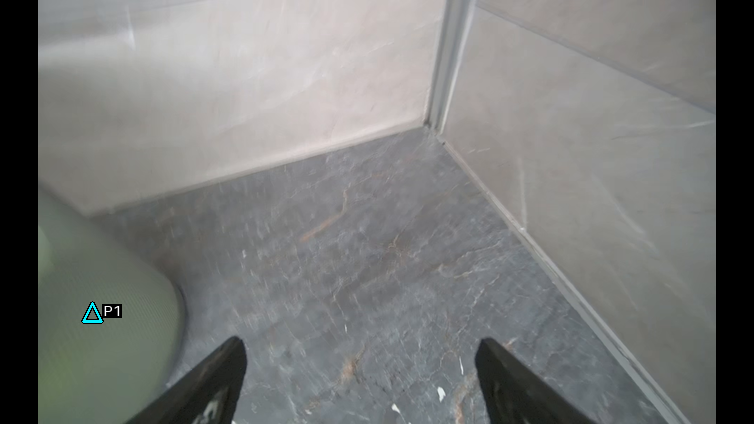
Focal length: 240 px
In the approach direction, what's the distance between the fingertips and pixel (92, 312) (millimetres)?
Around 81 millimetres.
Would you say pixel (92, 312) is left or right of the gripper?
Left.
